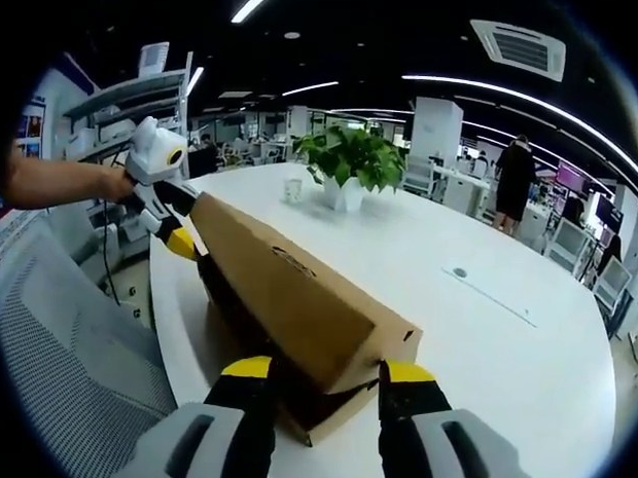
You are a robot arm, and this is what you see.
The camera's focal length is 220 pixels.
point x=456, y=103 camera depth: 399.4 cm
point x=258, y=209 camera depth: 75.9 cm
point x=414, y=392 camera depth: 6.5 cm
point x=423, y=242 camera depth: 58.6 cm
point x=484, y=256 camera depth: 53.6 cm
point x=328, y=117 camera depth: 593.8 cm
